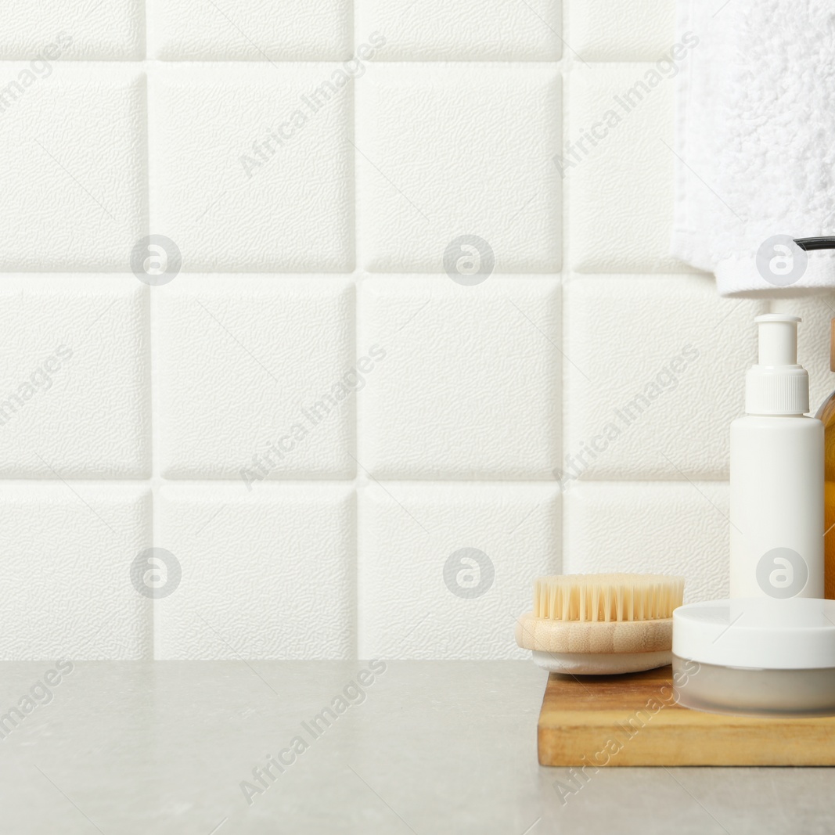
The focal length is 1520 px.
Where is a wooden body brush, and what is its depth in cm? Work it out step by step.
Position in the image: (601, 622)
Opposite edges: (515, 632), (673, 615)
Apparent size = sqrt((673 - 515)^2 + (632 - 615)^2) = 159 px
True size: about 7.2 cm
Distance = focal length * true size / apparent size = 1520 * 7.2 / 159 = 68.8 cm
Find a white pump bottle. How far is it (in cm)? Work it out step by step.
Position in the image: (775, 476)
Opposite edges: (775, 313), (775, 596)
Apparent size = 596 - 313 = 283 px
True size: about 13.0 cm
Distance = focal length * true size / apparent size = 1520 * 13.0 / 283 = 69.8 cm
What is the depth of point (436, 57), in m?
0.788
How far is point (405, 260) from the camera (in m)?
0.789
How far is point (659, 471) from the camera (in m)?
0.794
